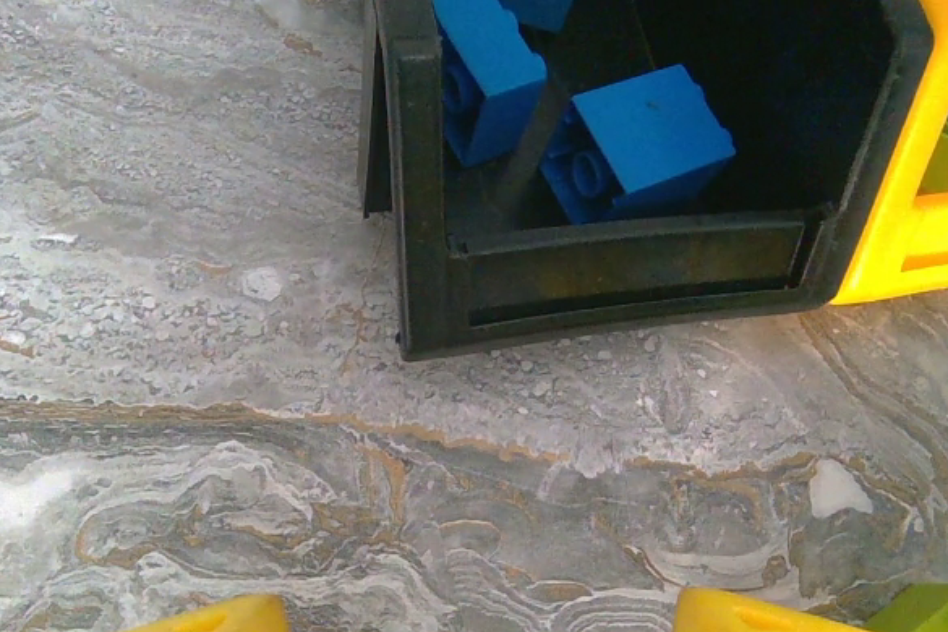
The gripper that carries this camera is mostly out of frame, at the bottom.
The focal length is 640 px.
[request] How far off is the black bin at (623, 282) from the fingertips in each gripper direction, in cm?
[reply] right: 3.6 centimetres, then up: 2.8 centimetres, then forward: 8.3 centimetres
